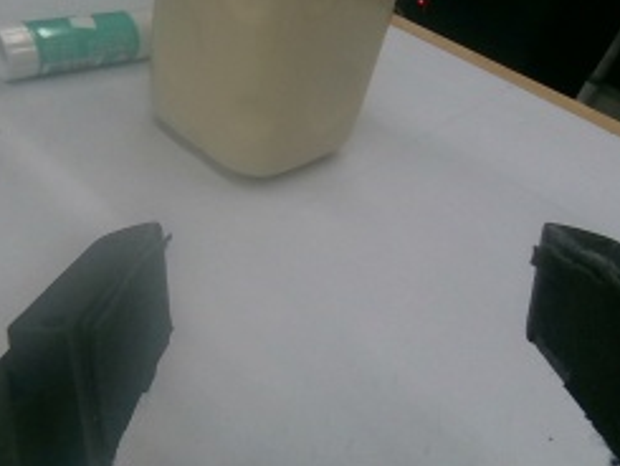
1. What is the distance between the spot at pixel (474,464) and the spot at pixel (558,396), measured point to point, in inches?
Approx. 1.9 inches
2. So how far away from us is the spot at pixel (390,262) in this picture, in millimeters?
Approx. 226 millimeters
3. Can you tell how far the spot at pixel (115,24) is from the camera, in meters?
Approx. 0.287 meters
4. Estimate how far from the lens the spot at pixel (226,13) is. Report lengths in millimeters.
Approx. 200 millimeters
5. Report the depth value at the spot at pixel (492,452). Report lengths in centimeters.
Approx. 16.6 centimeters
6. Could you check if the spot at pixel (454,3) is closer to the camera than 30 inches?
No
